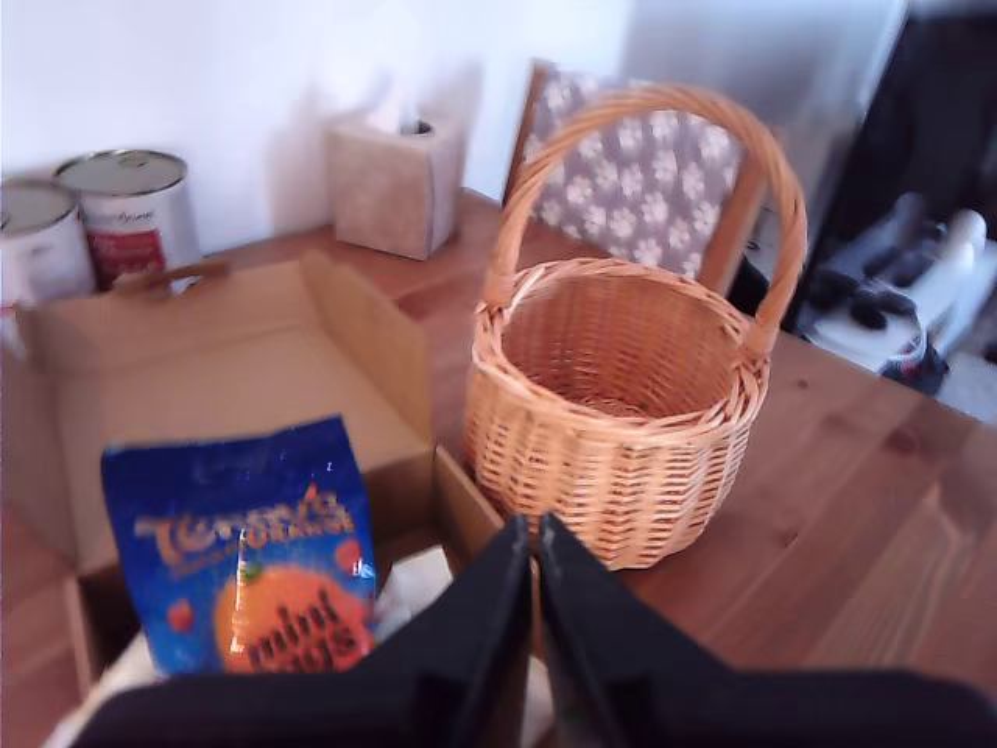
Hey, how wide's the box located at [393, 183]?
(A) 0.136 meters
(B) 0.061 meters
(C) 0.040 meters
(D) 0.091 meters
=> A
